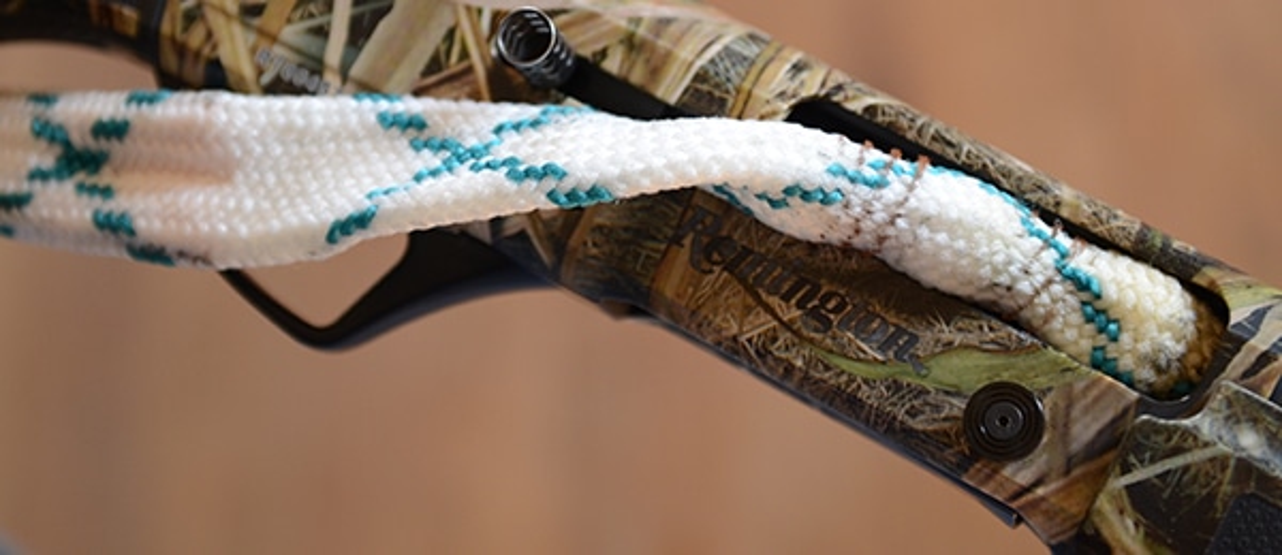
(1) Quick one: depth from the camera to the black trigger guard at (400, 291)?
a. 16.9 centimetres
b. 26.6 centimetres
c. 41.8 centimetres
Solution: c. 41.8 centimetres
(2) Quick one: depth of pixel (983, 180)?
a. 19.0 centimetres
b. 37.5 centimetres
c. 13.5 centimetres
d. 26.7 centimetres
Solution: b. 37.5 centimetres
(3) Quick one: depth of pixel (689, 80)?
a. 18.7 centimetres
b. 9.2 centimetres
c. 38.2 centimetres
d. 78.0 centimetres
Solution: c. 38.2 centimetres
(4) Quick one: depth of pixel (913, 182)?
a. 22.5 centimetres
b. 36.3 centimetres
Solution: b. 36.3 centimetres
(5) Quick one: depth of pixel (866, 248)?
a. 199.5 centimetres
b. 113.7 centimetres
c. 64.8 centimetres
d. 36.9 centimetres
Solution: d. 36.9 centimetres
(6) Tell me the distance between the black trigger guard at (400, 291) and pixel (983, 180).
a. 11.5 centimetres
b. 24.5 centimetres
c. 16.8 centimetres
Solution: a. 11.5 centimetres
